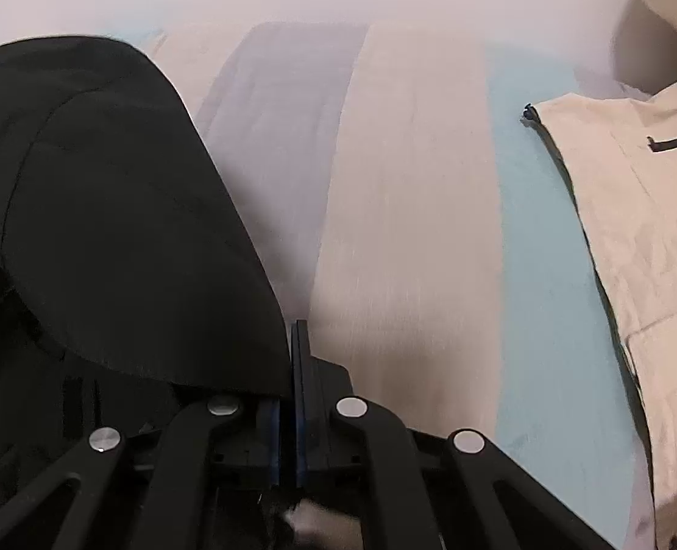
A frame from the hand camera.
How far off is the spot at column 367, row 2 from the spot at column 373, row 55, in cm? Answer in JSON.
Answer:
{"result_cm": 11.8}
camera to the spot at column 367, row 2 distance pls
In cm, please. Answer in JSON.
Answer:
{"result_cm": 39.5}
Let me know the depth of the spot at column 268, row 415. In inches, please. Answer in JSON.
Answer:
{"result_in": 3.3}
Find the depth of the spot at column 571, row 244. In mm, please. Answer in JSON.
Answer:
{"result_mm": 281}
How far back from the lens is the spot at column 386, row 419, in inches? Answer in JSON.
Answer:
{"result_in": 3.1}
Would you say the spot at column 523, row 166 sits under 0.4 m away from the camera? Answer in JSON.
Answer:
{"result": true}
